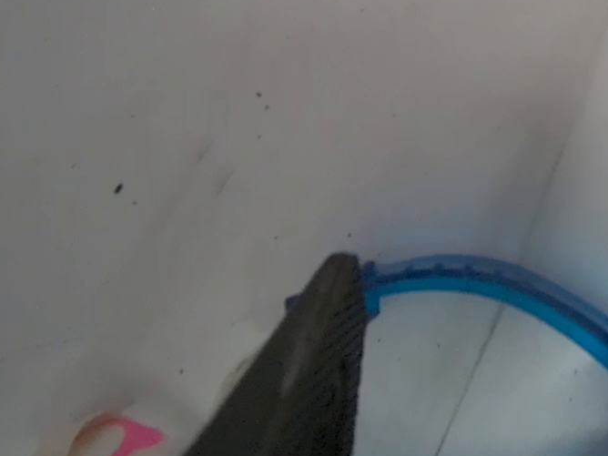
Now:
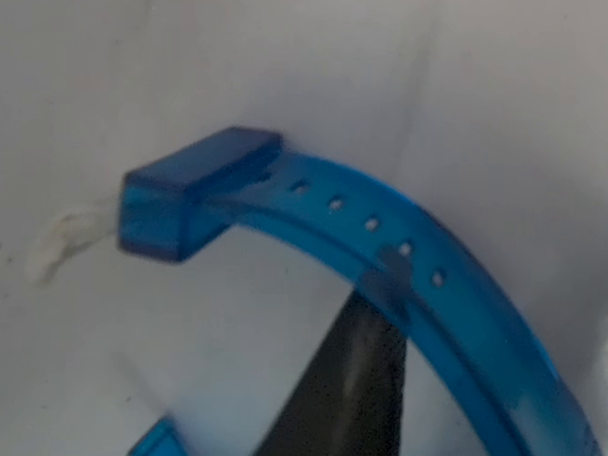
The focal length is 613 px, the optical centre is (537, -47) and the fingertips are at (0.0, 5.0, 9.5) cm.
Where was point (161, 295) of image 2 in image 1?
[380, 145]
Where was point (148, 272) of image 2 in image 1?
[376, 124]
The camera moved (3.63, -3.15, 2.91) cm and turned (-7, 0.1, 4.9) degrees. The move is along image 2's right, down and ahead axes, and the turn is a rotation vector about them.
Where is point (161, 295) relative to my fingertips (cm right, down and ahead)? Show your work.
Match in image 1: (380, 145)
Lens distortion: small
With the camera's turn undone = (380, 145) rotated by (7, -0.1, -4.9) degrees = (397, 78)
Shift in x = 397 - 161 = 236 px
Pixels from centre = 397 - 537 = -140 px
Depth = (focal length * move right - pixels from centre * move ahead) / shift = (613 * 3.63 - (-140) * 2.91) / 236 = (2225.19 - (-407.4)) / 236 = 2632.59 / 236 = 11.2 cm
Right of the camera ≈ -6.9 cm
Down from the camera ≈ 5.9 cm
Offset = (right, down, depth) - fingertips = (-6.9, 5.9, 11.2) - (0.0, 5.0, 9.5) = (-6.9, 0.9, 1.7) cm
If I closed now, would that point be between the fingertips? no
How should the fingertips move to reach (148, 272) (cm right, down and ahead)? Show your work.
Match in image 1: (376, 124)
Lens distortion: small
With the camera's turn undone = (376, 124) rotated by (7, -0.1, -4.9) degrees = (391, 58)
Shift in x = 391 - 148 = 243 px
Pixels from centre = 391 - 537 = -146 px
Depth = (focal length * move right - pixels from centre * move ahead) / shift = (613 * 3.63 - (-146) * 2.91) / 243 = (2225.19 - (-424.86)) / 243 = 2650.05 / 243 = 10.9 cm
Right of the camera ≈ -6.9 cm
Down from the camera ≈ 5.3 cm
Offset = (right, down, depth) - fingertips = (-6.9, 5.3, 10.9) - (0.0, 5.0, 9.5) = (-6.9, 0.3, 1.4) cm
If I closed now, would that point be between the fingertips? no
